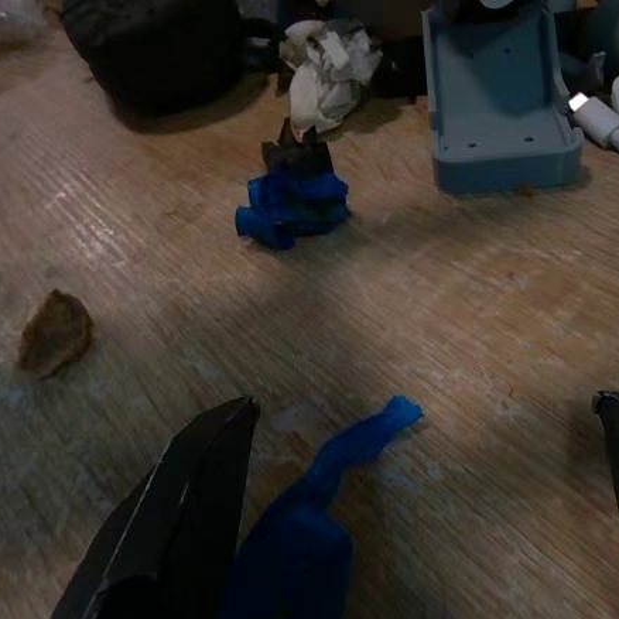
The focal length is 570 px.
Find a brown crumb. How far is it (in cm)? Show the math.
Location: (57, 331)
Opposite edges: (28, 374), (81, 303)
Apparent size = sqrt((81 - 28)**2 + (374 - 303)**2) = 89 px
Real size ~ 2.5 cm
Depth = focal length * real size / apparent size = 570 * 2.5 / 89 = 16.0 cm
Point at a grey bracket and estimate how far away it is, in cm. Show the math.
Location: (498, 99)
Opposite edges: (429, 99), (566, 89)
Apparent size = sqrt((566 - 429)**2 + (99 - 89)**2) = 137 px
Real size ~ 4.5 cm
Depth = focal length * real size / apparent size = 570 * 4.5 / 137 = 18.7 cm
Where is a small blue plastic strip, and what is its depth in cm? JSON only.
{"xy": [313, 516], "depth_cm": 10.5}
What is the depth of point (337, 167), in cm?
20.2
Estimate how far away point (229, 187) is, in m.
0.208
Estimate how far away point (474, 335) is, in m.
0.137
